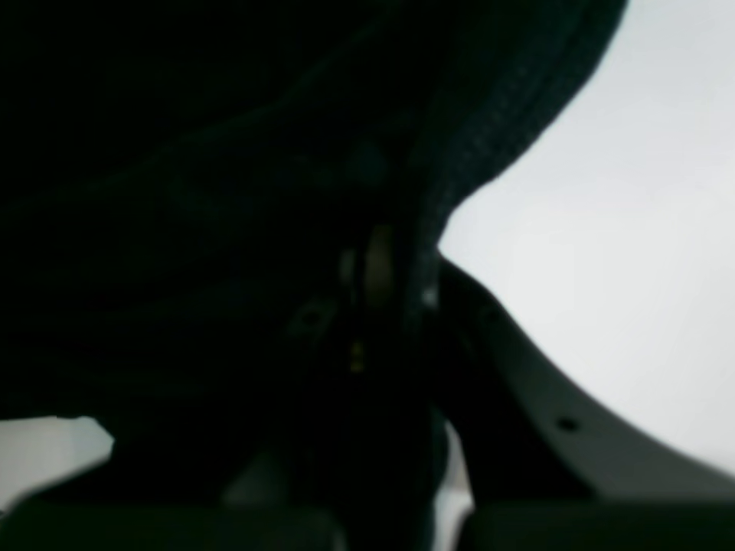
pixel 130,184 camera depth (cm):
18
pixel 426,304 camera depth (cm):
9
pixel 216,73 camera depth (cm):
18
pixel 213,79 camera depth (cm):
18
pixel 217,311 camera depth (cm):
18
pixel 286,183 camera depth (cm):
16
